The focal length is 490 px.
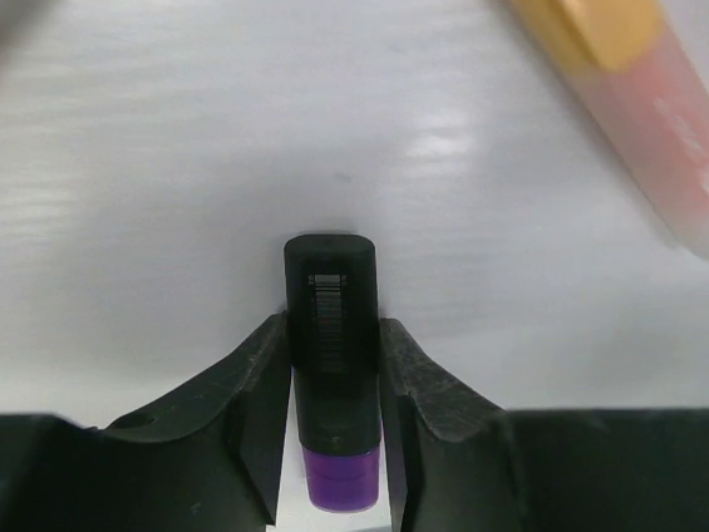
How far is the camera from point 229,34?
0.110 meters

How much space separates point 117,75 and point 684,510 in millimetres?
125

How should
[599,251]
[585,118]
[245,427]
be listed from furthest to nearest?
[599,251]
[585,118]
[245,427]

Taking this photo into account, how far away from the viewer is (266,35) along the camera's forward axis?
0.111 meters

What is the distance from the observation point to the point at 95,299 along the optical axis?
0.139 m

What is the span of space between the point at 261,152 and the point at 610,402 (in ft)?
0.510

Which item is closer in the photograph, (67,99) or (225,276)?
(67,99)

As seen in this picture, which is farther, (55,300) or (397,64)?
(55,300)

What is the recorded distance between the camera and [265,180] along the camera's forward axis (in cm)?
12.7

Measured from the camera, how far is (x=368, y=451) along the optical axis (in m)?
0.156

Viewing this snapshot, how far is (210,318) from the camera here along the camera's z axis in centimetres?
14.5

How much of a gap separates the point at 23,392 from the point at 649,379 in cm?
21.4

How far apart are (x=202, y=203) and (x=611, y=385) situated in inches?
6.10

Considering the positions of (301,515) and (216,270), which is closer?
(216,270)

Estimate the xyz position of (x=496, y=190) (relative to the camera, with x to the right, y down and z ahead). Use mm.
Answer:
(39, -21, 135)

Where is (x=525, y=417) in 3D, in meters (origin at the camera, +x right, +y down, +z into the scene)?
(0.012, 0.011, 0.034)

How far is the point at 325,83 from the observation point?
11.7 cm

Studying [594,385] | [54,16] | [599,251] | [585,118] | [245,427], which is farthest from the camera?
[594,385]

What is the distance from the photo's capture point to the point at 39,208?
124mm

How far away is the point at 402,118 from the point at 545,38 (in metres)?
0.037

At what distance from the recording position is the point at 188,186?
126 mm

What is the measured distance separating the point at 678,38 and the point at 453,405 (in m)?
0.109

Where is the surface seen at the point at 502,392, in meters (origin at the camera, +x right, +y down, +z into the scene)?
(0.053, 0.045, 0.173)
